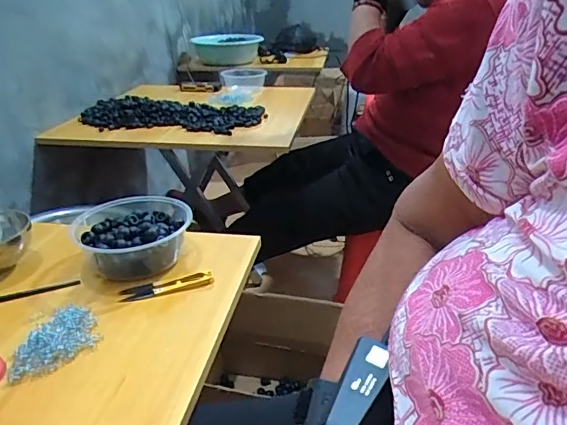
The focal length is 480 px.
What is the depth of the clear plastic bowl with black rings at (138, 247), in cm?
59.9
